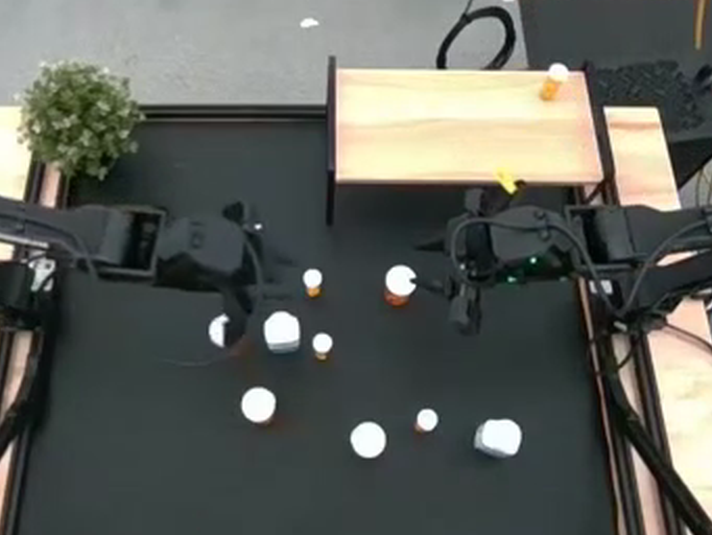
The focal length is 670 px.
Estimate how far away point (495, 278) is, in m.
0.800
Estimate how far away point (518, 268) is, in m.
0.774
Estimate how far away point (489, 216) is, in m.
0.850
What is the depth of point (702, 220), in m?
0.702
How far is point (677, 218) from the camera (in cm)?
71.0
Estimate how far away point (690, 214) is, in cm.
70.8
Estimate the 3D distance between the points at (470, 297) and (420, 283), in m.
0.084
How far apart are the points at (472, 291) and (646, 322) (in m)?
0.284
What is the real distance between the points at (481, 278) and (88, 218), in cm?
46.1
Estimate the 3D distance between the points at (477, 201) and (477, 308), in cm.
13.6
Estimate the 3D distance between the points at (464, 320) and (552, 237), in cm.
15.0
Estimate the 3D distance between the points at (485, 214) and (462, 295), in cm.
11.7
